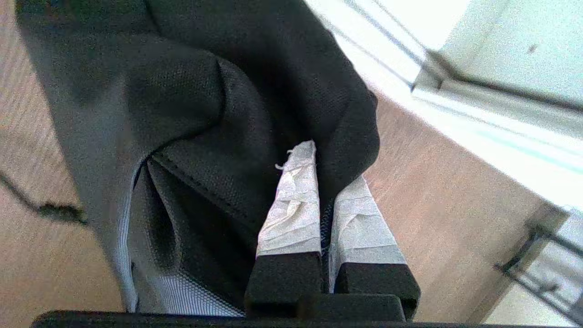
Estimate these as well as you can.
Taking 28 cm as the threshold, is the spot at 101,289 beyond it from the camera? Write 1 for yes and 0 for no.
1
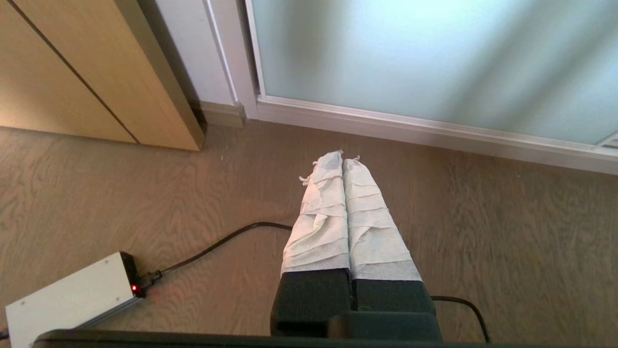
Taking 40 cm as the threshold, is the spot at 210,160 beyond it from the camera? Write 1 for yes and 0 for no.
1
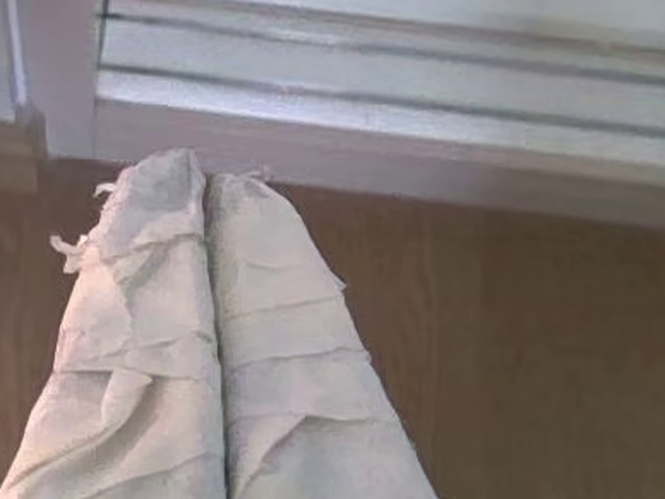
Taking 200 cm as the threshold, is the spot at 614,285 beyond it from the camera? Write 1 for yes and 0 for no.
0
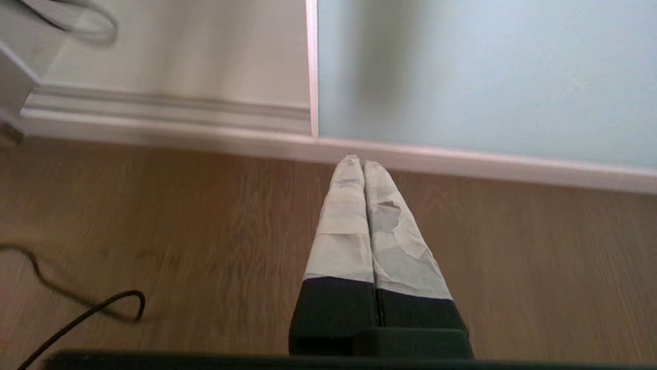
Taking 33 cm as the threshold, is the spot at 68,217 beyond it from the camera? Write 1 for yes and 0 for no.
1
